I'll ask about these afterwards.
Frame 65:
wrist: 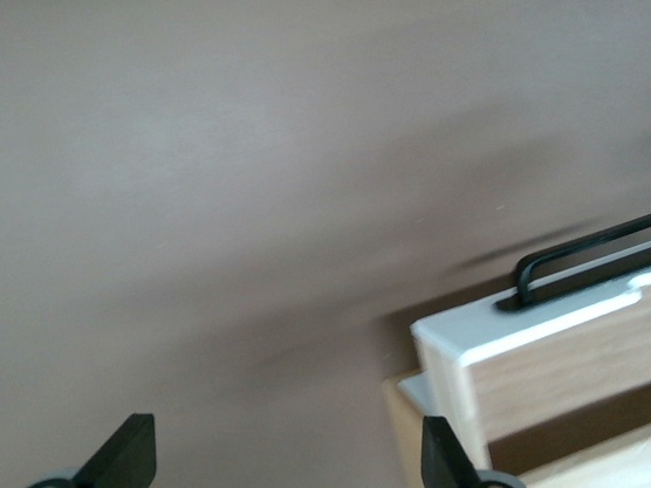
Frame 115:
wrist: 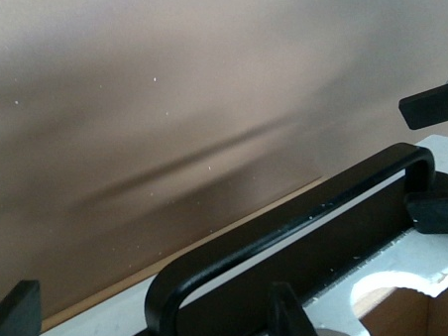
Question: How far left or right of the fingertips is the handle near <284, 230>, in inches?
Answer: 2.2 inches right

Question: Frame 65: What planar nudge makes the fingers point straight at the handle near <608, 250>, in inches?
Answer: 9.7 inches right and 1.8 inches up

